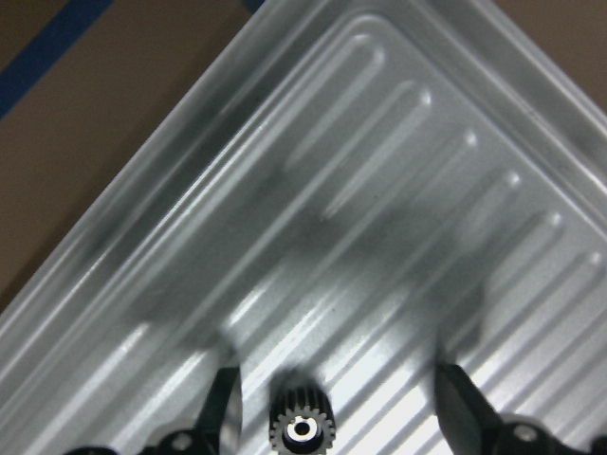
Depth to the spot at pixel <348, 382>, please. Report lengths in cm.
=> Roughly 14.7 cm.
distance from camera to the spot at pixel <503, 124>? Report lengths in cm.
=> The depth is 13.8 cm.
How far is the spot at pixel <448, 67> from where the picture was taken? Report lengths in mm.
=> That's 136 mm.
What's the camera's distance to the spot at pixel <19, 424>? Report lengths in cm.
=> It's about 14.9 cm away.
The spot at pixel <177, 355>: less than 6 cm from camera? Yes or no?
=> no
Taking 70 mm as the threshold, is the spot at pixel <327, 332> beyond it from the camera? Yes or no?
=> yes
